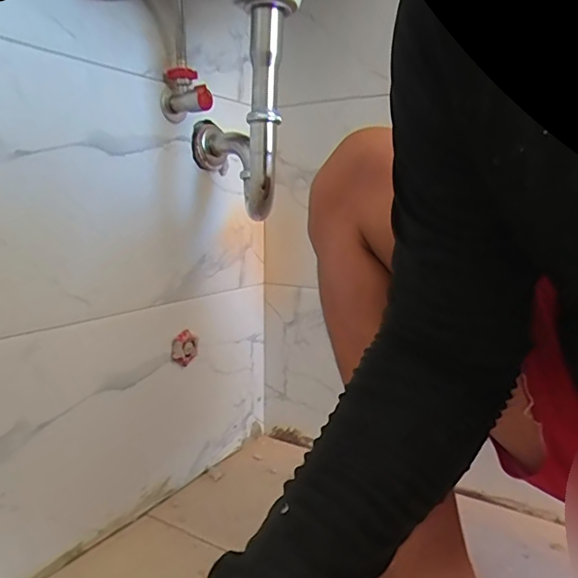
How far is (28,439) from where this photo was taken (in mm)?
575

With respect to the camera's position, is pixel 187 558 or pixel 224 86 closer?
pixel 187 558

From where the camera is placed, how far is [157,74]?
2.121 ft

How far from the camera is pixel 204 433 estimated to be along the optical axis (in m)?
0.83

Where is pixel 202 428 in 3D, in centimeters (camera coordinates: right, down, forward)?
(-13.7, 22.0, 82.2)

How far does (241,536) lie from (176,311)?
311 millimetres

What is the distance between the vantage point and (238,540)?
0.66 meters

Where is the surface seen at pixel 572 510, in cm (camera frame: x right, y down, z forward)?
(17.1, 13.4, 31.1)

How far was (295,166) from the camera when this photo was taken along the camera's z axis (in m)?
0.83

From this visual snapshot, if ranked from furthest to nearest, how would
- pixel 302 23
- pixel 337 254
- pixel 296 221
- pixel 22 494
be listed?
pixel 296 221 → pixel 302 23 → pixel 22 494 → pixel 337 254

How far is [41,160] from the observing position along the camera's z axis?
56.3 cm

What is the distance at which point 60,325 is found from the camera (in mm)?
597

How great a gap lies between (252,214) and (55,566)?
484 millimetres

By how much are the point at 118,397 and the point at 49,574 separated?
8.36 inches

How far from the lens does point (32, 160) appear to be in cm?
55.0

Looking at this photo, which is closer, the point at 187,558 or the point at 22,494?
the point at 22,494

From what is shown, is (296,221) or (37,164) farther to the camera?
(296,221)

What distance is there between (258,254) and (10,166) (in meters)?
0.43

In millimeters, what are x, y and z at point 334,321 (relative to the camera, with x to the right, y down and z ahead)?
(46, 33, 527)

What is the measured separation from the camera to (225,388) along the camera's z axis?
859mm

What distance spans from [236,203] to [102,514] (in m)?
0.48

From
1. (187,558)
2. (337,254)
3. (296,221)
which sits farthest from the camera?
(296,221)

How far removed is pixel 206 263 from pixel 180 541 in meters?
0.38
